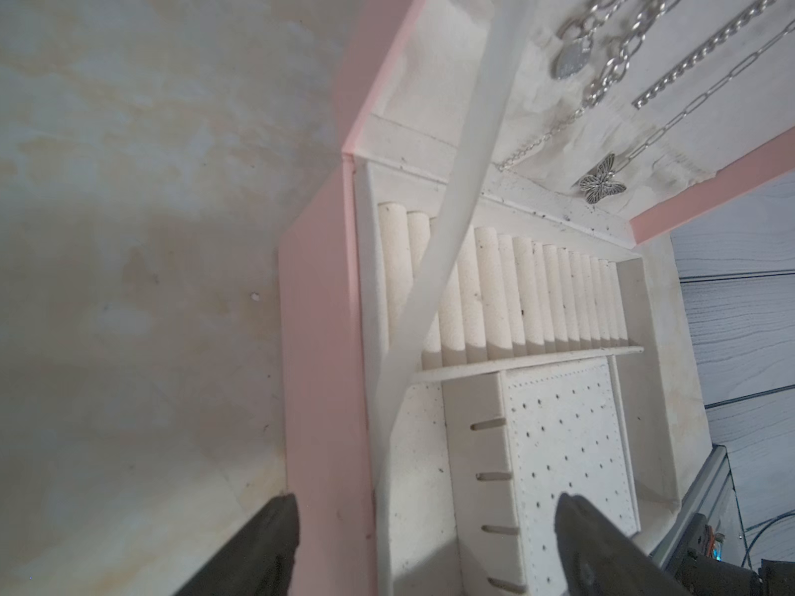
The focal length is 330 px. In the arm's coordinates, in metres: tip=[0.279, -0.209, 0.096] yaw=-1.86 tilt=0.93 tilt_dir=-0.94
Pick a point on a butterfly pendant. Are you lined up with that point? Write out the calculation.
Butterfly pendant: at (601, 184)
Going straight down, the gripper lands at: (308, 459)
Gap right in the picture ≈ 0.116 m
Gap up in the picture ≈ 0.133 m
Picture right, in the arm's axes = (cos(yaw), sin(yaw)) = (cos(-1.86), sin(-1.86)) = (-0.285, -0.958)
Picture up, in the arm's axes = (-sin(yaw), cos(yaw)) = (0.958, -0.285)
Move = gap right × picture right + gap up × picture up = 0.116 × (-0.285, -0.958) + 0.133 × (0.958, -0.285) = (0.094, -0.149) m
New position = tip + move = (0.279, -0.209) + (0.094, -0.149) = (0.373, -0.358) m
Distance to move = √(0.094² + (-0.149)²) = 0.176 m
Lined up (within 0.02 m)? 0.176 ≥ 0.02, so no
